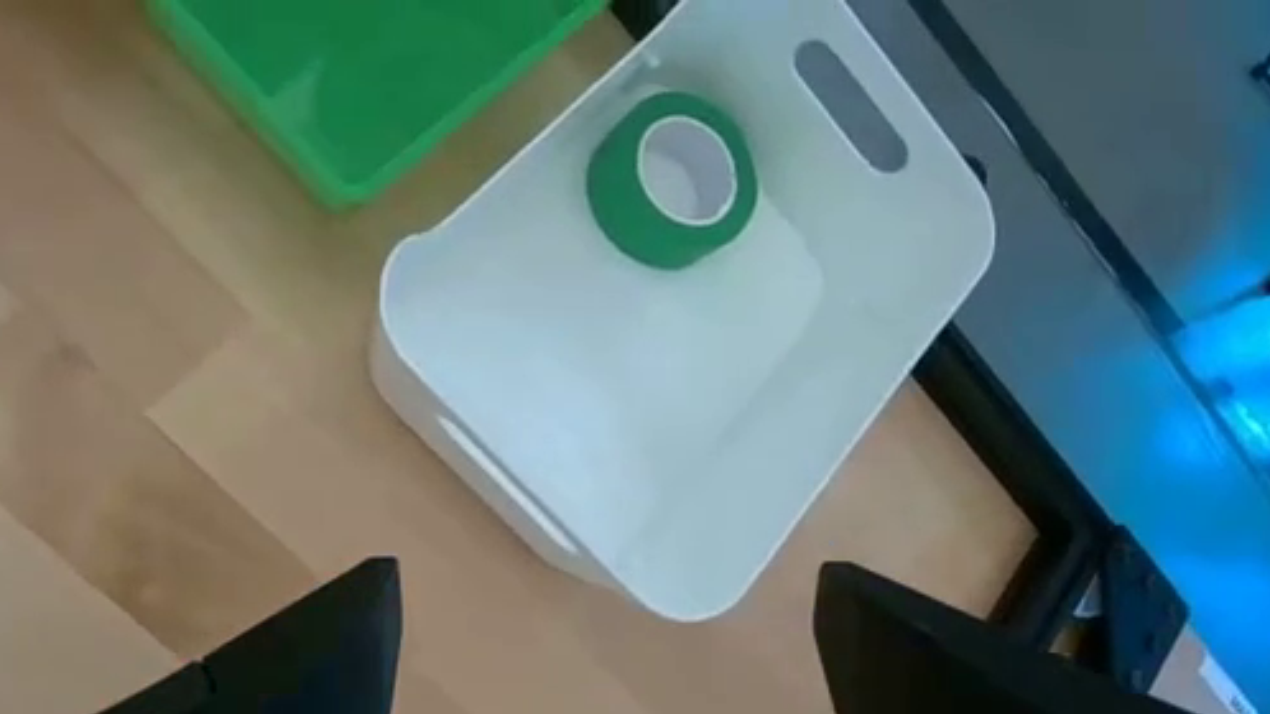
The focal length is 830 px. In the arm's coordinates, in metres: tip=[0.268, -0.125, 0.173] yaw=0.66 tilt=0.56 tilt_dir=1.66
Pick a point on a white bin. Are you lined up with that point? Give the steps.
White bin: pixel (649, 404)
Going straight down, the gripper lands at: (391, 563)
Error right in the picture ~ 0.098 m
Error up in the picture ~ 0.062 m
Picture right, in the arm's axes = (cos(yaw), sin(yaw)) = (cos(0.66), sin(0.66)) = (0.790, 0.613)
Picture up, in the arm's axes = (-sin(yaw), cos(yaw)) = (-0.613, 0.790)
Move = error right * picture right + error up * picture up = 0.098 * (0.790, 0.613) + 0.062 * (-0.613, 0.790) = (0.039, 0.109) m
Goal = tip + move = (0.268, -0.125) + (0.039, 0.109) = (0.307, -0.016) m
Distance to move = sqrt(0.039**2 + 0.109**2) = 0.116 m
Lined up (within 0.02 m)? 0.116 >= 0.02, so no
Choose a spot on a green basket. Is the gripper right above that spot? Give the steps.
Green basket: pixel (353, 77)
Going straight down, the gripper lands at: (391, 563)
Error right in the picture ~ -0.019 m
Error up in the picture ~ 0.171 m
Picture right, in the arm's axes = (cos(yaw), sin(yaw)) = (cos(0.66), sin(0.66)) = (0.790, 0.613)
Picture up, in the arm's axes = (-sin(yaw), cos(yaw)) = (-0.613, 0.790)
Move = error right * picture right + error up * picture up = -0.019 * (0.790, 0.613) + 0.171 * (-0.613, 0.790) = (-0.120, 0.123) m
Goal = tip + move = (0.268, -0.125) + (-0.120, 0.123) = (0.148, -0.002) m
Distance to move = sqrt((-0.120)**2 + 0.123**2) = 0.172 m
Lined up (within 0.02 m)? 0.172 >= 0.02, so no
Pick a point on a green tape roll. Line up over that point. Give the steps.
Green tape roll: pixel (671, 164)
Going straight down, the gripper lands at: (391, 563)
Error right in the picture ~ 0.100 m
Error up in the picture ~ 0.152 m
Picture right, in the arm's axes = (cos(yaw), sin(yaw)) = (cos(0.66), sin(0.66)) = (0.790, 0.613)
Picture up, in the arm's axes = (-sin(yaw), cos(yaw)) = (-0.613, 0.790)
Move = error right * picture right + error up * picture up = 0.100 * (0.790, 0.613) + 0.152 * (-0.613, 0.790) = (-0.014, 0.181) m
Goal = tip + move = (0.268, -0.125) + (-0.014, 0.181) = (0.254, 0.056) m
Distance to move = sqrt((-0.014)**2 + 0.181**2) = 0.182 m
Lined up to begin with (within 0.02 m)? 0.182 >= 0.02, so no
